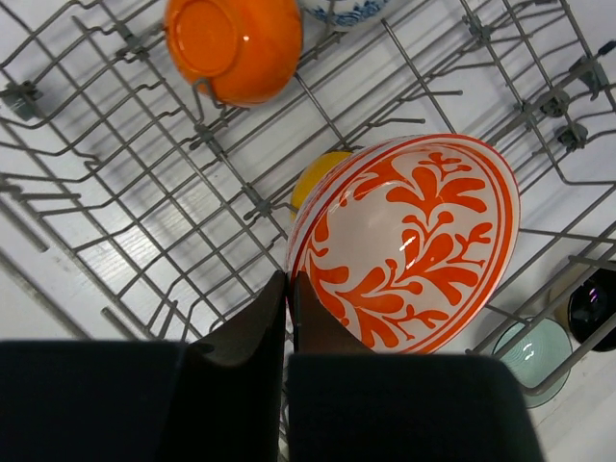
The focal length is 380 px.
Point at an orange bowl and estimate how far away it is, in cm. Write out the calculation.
Location: (241, 43)
Edges: (170, 53), (299, 53)
Size in the image = 299 − 170 = 129 px
Physical size ≈ 10.1 cm
Distance = focal length × physical size / size in the image = 380 × 10.1 / 129 = 29.8 cm
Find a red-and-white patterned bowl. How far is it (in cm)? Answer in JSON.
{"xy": [405, 233], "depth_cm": 20.2}
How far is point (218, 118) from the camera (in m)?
0.363
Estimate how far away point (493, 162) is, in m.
0.160
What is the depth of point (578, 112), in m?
0.463
